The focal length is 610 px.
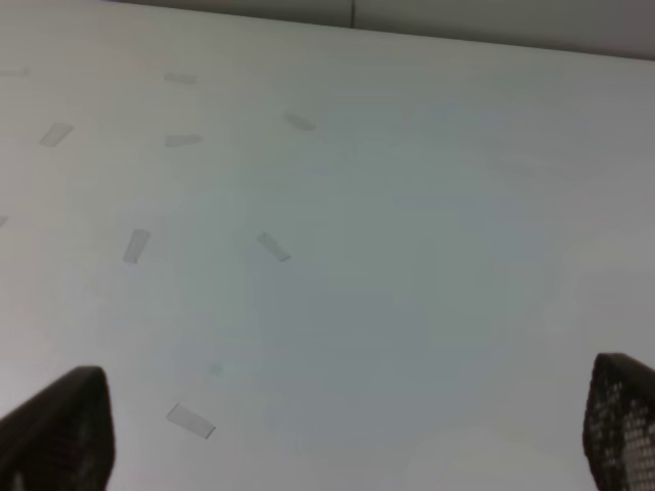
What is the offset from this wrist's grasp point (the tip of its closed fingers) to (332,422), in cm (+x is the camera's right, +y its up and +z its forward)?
(-0.1, -7.6, 25.9)

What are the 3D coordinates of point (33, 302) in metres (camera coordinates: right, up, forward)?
(-0.201, -0.036, 0.428)

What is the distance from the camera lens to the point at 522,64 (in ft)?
2.020

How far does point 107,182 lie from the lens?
50.0 centimetres

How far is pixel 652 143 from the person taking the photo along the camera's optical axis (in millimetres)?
543

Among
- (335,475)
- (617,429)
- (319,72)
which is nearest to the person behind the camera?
(617,429)

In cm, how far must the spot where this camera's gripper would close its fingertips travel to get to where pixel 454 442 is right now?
27.7

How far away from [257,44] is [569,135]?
0.315 m

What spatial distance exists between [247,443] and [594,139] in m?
0.395

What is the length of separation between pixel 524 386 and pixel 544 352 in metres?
0.031

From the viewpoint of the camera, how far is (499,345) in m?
0.415

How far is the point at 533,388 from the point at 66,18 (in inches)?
22.94

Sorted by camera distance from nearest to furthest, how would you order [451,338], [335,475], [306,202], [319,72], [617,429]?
1. [617,429]
2. [335,475]
3. [451,338]
4. [306,202]
5. [319,72]

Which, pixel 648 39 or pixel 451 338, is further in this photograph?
pixel 648 39

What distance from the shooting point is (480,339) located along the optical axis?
41.8 centimetres

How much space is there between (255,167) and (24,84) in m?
0.247

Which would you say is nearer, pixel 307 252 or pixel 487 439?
pixel 487 439

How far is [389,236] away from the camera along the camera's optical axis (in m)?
0.474

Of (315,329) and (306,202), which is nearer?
(315,329)

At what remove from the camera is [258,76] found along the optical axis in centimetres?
59.8

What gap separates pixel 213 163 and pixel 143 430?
23.3 cm

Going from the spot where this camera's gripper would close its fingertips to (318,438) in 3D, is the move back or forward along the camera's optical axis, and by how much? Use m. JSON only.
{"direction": "forward", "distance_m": 0.253}

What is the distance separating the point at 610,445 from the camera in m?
0.112

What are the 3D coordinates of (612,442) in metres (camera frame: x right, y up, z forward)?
(0.051, -0.034, 0.111)

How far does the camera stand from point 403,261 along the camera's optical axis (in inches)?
18.08

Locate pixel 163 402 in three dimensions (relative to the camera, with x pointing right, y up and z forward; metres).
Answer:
(-0.101, -0.095, 0.384)

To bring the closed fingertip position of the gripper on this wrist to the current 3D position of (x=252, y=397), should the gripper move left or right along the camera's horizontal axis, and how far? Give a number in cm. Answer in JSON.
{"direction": "left", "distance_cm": 5.1}
